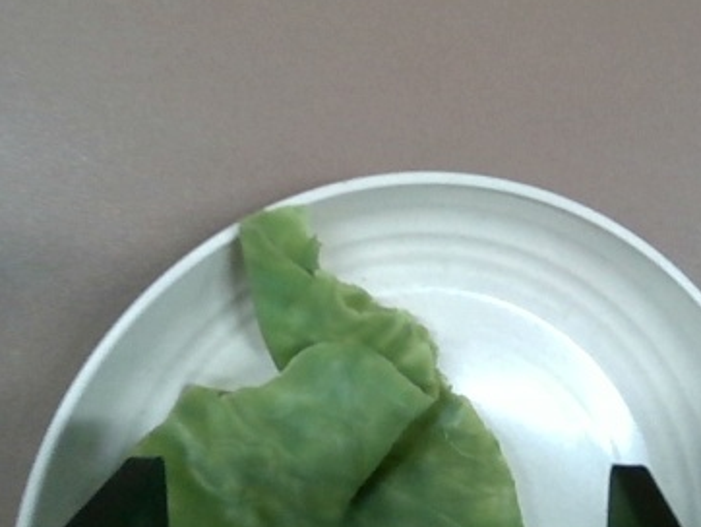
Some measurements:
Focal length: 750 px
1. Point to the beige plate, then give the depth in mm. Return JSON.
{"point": [663, 343], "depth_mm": 203}
